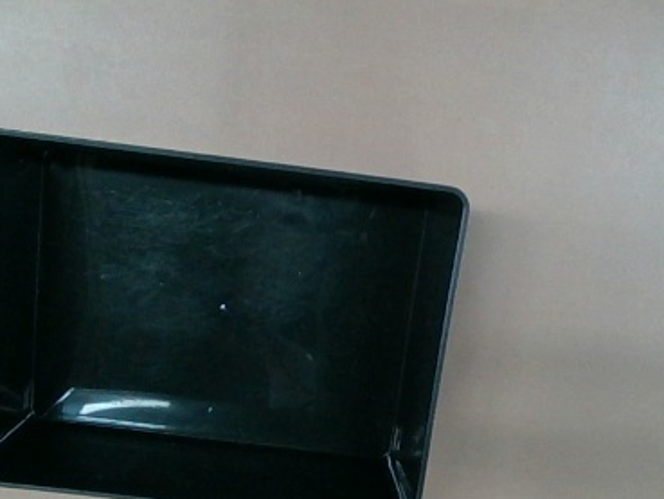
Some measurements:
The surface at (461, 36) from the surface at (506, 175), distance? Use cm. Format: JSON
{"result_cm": 11.0}
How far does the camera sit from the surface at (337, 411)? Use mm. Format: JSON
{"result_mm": 566}
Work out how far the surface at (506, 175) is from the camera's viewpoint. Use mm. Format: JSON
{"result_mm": 548}
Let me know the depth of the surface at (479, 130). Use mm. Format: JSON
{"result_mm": 544}
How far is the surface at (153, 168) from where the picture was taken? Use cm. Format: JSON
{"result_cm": 53.9}
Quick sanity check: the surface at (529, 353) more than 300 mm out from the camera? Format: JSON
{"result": true}
